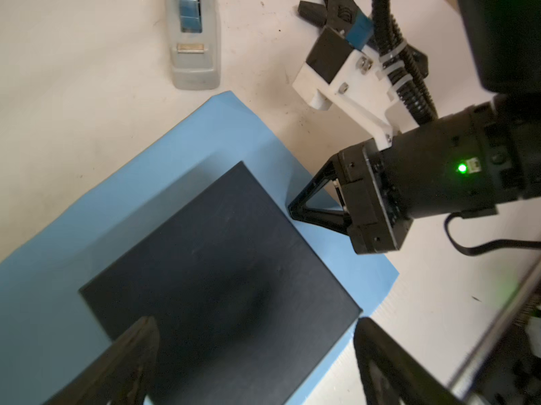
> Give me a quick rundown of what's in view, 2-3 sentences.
A flat black rectangular object lies on a blue sheet on a pale work surface. A second robot arm with a black gripper and a green light reaches in from the right, and a translucent dispenser sits near the top. Dark gripper fingers from the camera's own side show along the bottom edge.
> Where along the depth axis is the spot at pixel 329,392, counting from the camera in inches? Round it. Number only.
8
> Which one's further back, the spot at pixel 145,94 or the paper at 38,280?
spot at pixel 145,94
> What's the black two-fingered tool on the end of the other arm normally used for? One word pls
Gripping
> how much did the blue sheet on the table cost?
Can't tell from the photo.
> What's the distance from my viewpoint to the point at 220,280 in inches? Round it. Number only.
6
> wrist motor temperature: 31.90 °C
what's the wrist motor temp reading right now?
31.90 °C
